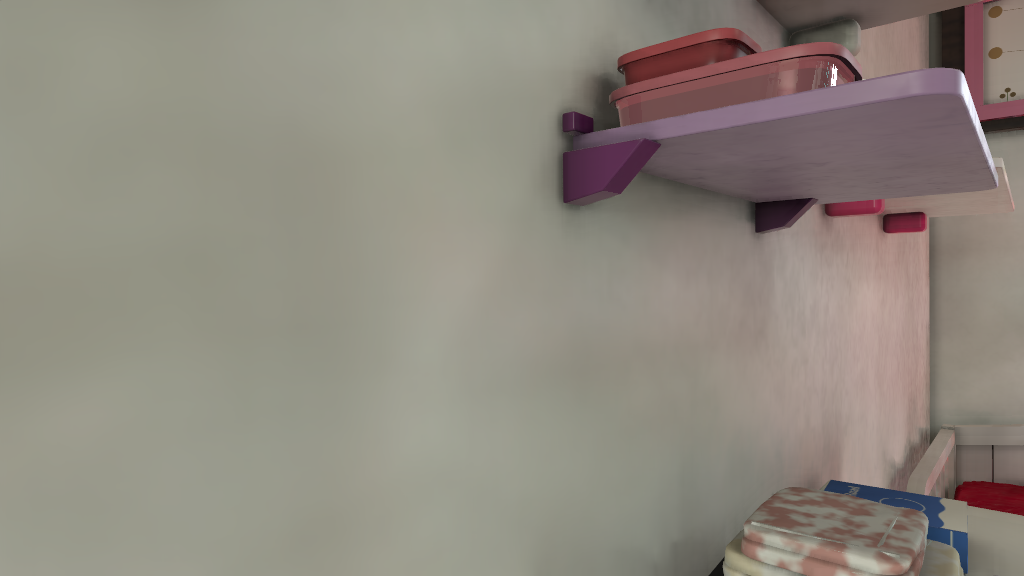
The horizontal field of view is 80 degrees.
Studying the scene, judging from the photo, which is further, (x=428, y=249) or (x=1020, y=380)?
(x=1020, y=380)

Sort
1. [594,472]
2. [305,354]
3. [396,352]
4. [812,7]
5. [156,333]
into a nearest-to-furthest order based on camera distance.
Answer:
[156,333], [305,354], [396,352], [594,472], [812,7]

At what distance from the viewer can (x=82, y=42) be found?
253 mm

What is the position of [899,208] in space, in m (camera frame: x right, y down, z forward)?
(0.933, -0.191, 1.479)

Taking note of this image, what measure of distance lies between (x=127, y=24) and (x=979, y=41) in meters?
2.745

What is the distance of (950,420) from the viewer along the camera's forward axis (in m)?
2.312

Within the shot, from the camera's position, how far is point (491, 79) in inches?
17.53

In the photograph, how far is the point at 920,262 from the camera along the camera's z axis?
7.089 ft

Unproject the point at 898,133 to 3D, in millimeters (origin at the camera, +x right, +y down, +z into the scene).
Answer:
(288, -115, 457)

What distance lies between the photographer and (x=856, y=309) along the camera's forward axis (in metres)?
1.372

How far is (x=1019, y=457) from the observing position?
6.966ft

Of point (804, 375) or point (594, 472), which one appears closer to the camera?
point (594, 472)

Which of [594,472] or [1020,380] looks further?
[1020,380]

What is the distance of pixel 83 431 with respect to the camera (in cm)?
25.4

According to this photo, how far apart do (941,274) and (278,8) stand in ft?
8.724

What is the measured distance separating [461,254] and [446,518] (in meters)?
0.178

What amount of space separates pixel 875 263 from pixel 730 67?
1.320 m

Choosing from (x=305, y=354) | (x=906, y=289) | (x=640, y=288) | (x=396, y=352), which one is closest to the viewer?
(x=305, y=354)

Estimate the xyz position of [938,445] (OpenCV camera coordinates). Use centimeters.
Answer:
(139.3, 51.4, 200.6)

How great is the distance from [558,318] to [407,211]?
177 millimetres

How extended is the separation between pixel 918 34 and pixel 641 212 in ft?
7.003

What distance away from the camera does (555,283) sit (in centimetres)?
50.5

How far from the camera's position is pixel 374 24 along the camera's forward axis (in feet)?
1.201
